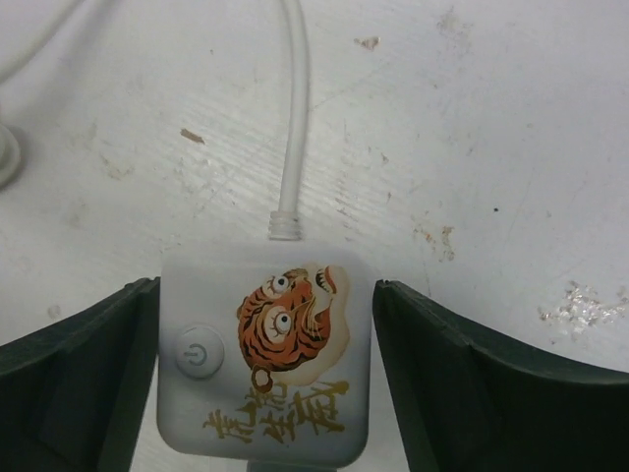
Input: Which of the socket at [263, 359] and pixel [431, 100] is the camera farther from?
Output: pixel [431, 100]
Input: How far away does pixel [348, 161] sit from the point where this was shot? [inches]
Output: 7.8 in
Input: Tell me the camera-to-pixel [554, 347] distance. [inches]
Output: 7.8 in
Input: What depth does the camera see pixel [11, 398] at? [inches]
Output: 2.4 in
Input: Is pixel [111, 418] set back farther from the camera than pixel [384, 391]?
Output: no
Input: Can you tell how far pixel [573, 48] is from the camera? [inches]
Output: 7.8 in
